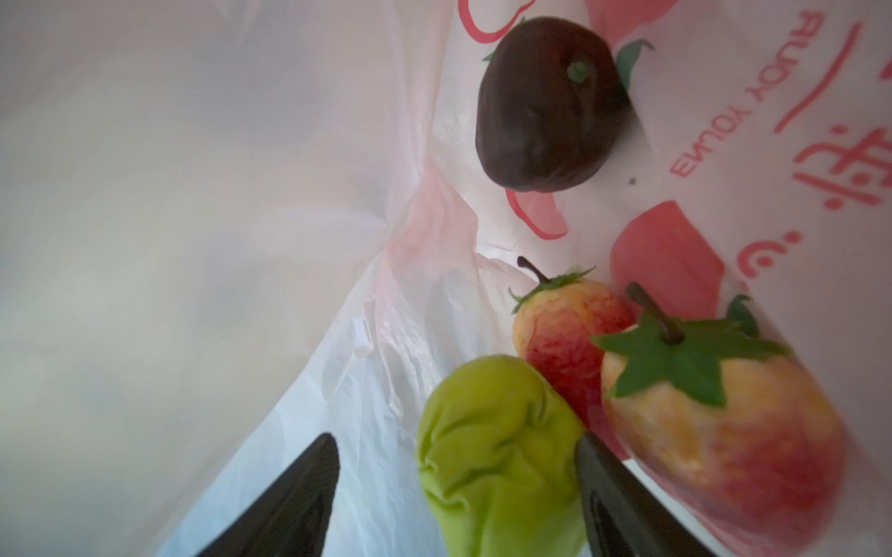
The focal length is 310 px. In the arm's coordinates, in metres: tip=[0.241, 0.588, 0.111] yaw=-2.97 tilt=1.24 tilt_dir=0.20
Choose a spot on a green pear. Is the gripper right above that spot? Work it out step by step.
Green pear: pixel (497, 453)
Spot straight below the gripper: (518, 425)
Offset right in the picture ≈ 0.003 m
Offset up in the picture ≈ -0.005 m
Picture right, in the arm's axes = (cos(yaw), sin(yaw)) = (cos(-2.97), sin(-2.97)) = (-0.985, -0.171)
Picture up, in the arm's axes = (-sin(yaw), cos(yaw)) = (0.171, -0.985)
Move = offset right × picture right + offset up × picture up = 0.003 × (-0.985, -0.171) + (-0.005) × (0.171, -0.985) = (-0.004, 0.004) m
Target = tip + move = (0.241, 0.588) + (-0.004, 0.004) = (0.237, 0.592) m
Distance to move = √((-0.004)² + 0.004²) = 0.006 m
Lined up (within 0.02 m)? 0.006 < 0.02, so yes
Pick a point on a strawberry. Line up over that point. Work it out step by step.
Strawberry: pixel (569, 332)
Spot straight below the gripper: (518, 425)
Offset right in the picture ≈ -0.025 m, after correcting for the viewing angle (in raw pixels, the point is right of the landing spot)
Offset up in the picture ≈ 0.006 m
Picture right, in the arm's axes = (cos(yaw), sin(yaw)) = (cos(-2.97), sin(-2.97)) = (-0.985, -0.171)
Picture up, in the arm's axes = (-sin(yaw), cos(yaw)) = (0.171, -0.985)
Move = offset right × picture right + offset up × picture up = -0.025 × (-0.985, -0.171) + 0.006 × (0.171, -0.985) = (0.026, -0.002) m
Target = tip + move = (0.241, 0.588) + (0.026, -0.002) = (0.267, 0.586) m
Distance to move = √(0.026² + (-0.002)²) = 0.026 m
Lined up to begin with (within 0.02 m)? 0.026 ≥ 0.02, so no
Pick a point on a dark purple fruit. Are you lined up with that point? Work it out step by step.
Dark purple fruit: pixel (545, 101)
Spot straight below the gripper: (518, 425)
Offset right in the picture ≈ -0.056 m, after correcting for the viewing angle (in raw pixels, the point is right of the landing spot)
Offset up in the picture ≈ 0.086 m
Picture right, in the arm's axes = (cos(yaw), sin(yaw)) = (cos(-2.97), sin(-2.97)) = (-0.985, -0.171)
Picture up, in the arm's axes = (-sin(yaw), cos(yaw)) = (0.171, -0.985)
Move = offset right × picture right + offset up × picture up = -0.056 × (-0.985, -0.171) + 0.086 × (0.171, -0.985) = (0.070, -0.075) m
Target = tip + move = (0.241, 0.588) + (0.070, -0.075) = (0.311, 0.513) m
Distance to move = √(0.070² + (-0.075)²) = 0.103 m
Lined up (within 0.02 m)? 0.103 ≥ 0.02, so no
